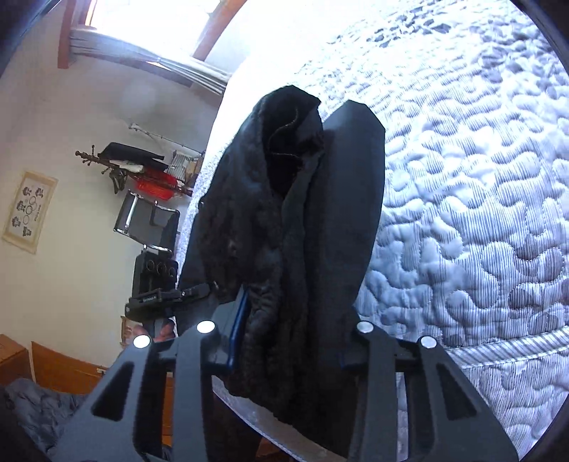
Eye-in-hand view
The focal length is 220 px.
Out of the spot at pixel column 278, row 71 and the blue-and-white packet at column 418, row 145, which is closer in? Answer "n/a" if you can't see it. n/a
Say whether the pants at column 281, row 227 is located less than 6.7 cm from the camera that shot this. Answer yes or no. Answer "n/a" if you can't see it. No
